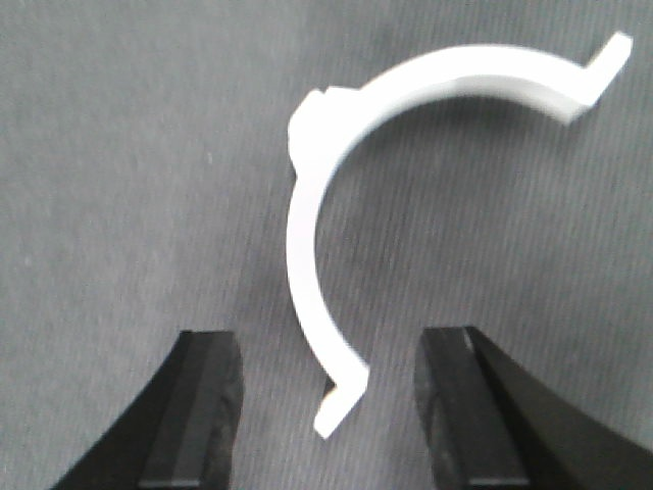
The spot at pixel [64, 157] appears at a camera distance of 9 in.
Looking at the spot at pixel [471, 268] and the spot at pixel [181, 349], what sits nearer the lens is the spot at pixel [181, 349].
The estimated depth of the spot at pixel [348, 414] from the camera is 8 in.
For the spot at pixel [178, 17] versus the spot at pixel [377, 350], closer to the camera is the spot at pixel [377, 350].
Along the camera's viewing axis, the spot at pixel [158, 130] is 9 in out.
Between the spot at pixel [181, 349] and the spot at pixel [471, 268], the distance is 5 in.
